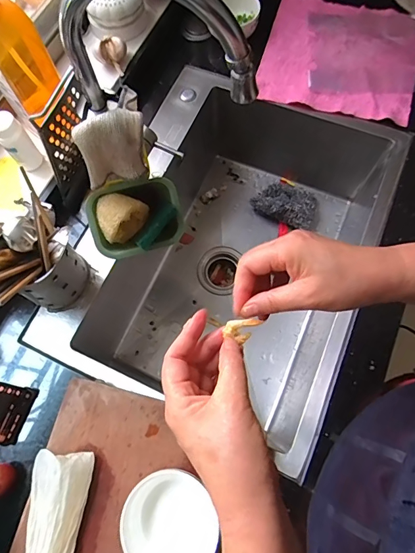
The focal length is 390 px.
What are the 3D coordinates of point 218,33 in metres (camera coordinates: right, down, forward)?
(0.010, -0.217, 0.341)

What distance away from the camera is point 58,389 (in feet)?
1.869

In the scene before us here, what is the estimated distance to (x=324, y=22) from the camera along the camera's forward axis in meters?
0.780

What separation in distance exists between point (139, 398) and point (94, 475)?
0.107 meters

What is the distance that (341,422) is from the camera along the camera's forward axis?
559mm

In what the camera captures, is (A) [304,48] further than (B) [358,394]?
Yes

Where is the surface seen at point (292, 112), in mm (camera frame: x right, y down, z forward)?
(162, -314, 743)

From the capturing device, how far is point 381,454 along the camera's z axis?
37.7cm

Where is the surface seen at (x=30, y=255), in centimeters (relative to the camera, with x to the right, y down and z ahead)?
(-23.8, -2.9, 51.9)

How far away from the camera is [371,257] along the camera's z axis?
319mm

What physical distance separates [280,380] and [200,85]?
0.592 metres

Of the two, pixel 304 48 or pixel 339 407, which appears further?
pixel 304 48

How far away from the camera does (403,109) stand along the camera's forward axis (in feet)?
2.350

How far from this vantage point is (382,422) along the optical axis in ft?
1.340

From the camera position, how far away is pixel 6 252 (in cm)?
49.5

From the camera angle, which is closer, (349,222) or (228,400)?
(228,400)

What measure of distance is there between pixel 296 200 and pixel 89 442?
24.03 inches

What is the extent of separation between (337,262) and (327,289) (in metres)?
0.022

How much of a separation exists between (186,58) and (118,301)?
0.580m

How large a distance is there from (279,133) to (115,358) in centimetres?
57.1

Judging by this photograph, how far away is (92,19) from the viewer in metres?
0.696

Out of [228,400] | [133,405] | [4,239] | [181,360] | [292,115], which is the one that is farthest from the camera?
[292,115]

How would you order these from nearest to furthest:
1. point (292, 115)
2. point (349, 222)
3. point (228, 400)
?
point (228, 400) → point (292, 115) → point (349, 222)
